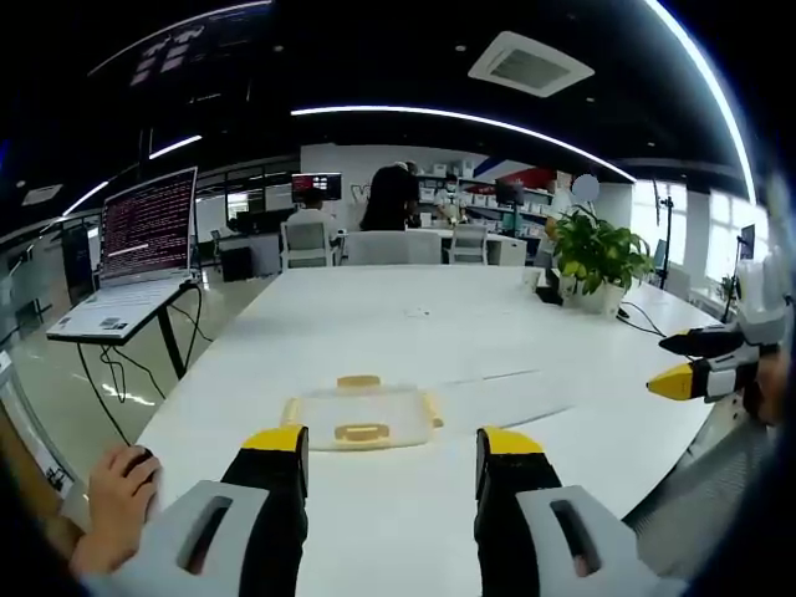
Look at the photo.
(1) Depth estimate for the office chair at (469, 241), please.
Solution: About 317.8 cm.
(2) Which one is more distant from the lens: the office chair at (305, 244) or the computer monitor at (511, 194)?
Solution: The computer monitor.
